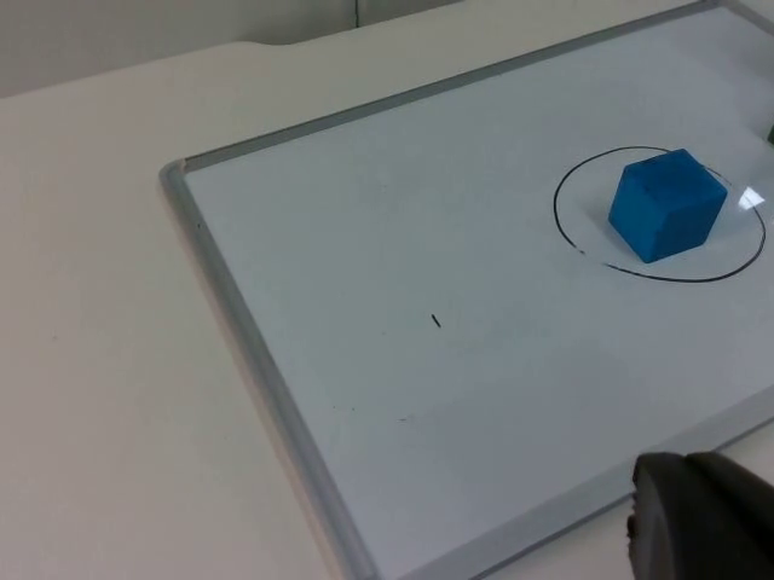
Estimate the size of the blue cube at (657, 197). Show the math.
Physical size ≈ 7.6 cm
Opposite edges: (627, 167), (702, 242)
Apparent size = √((702 − 627)² + (242 − 167)²) = 106 px
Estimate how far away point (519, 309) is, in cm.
49.1
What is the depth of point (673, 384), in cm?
45.0
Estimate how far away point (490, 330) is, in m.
0.480
